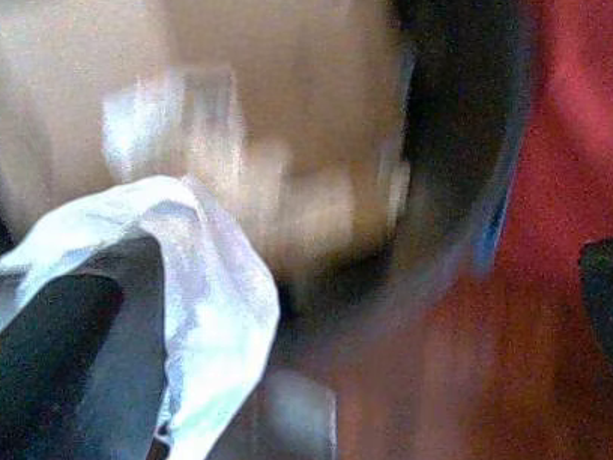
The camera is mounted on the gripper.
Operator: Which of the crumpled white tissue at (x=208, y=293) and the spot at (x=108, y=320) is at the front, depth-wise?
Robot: The spot at (x=108, y=320)
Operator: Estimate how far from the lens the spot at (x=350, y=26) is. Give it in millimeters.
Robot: ~375mm
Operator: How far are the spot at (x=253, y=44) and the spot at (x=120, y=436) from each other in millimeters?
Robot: ~322mm
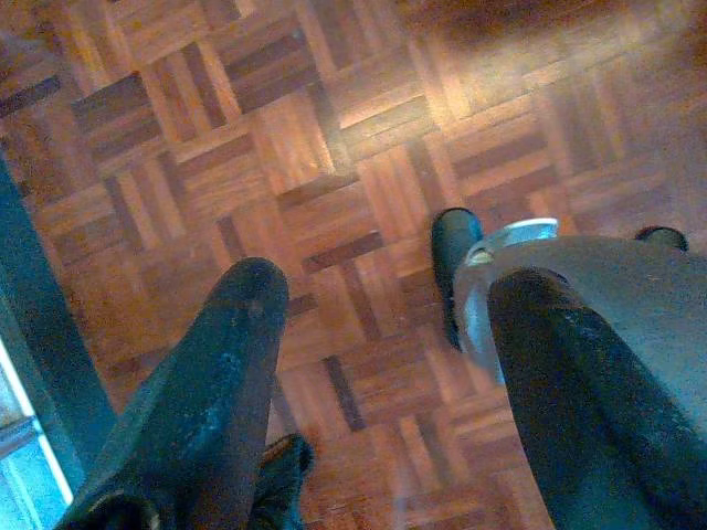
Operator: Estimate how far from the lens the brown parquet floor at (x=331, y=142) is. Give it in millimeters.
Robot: ~636mm
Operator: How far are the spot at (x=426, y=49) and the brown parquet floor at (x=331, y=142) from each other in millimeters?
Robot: ~180mm
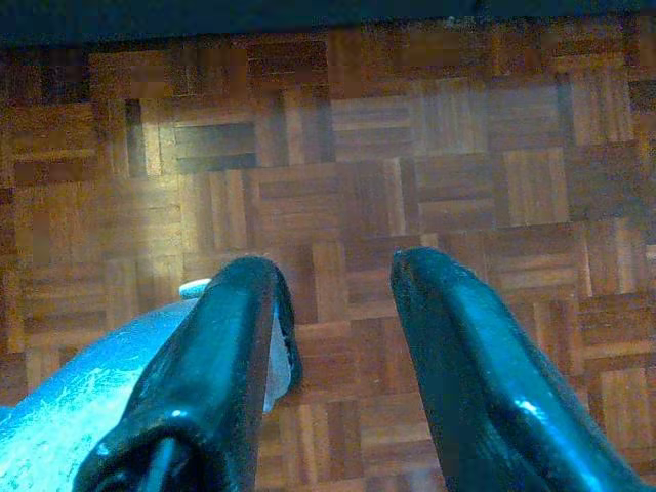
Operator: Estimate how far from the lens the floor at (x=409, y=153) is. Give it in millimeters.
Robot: ~665mm
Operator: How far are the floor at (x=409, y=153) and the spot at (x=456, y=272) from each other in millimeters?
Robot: ~615mm
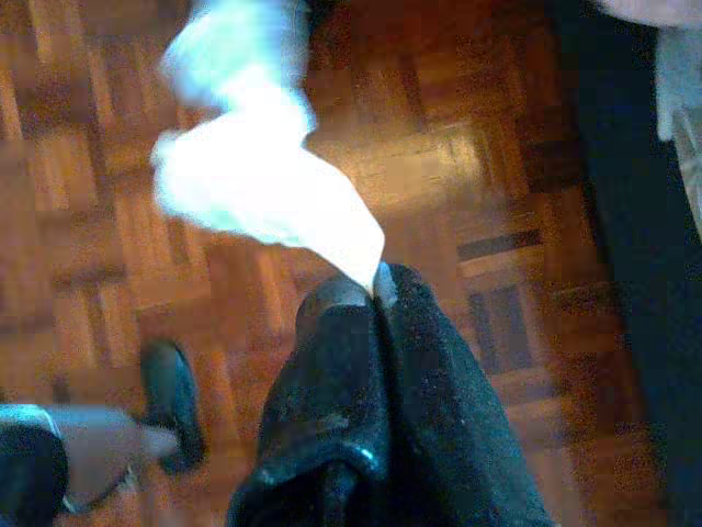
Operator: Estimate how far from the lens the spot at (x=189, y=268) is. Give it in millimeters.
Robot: ~658mm
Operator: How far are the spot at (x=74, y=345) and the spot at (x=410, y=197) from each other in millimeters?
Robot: ~550mm
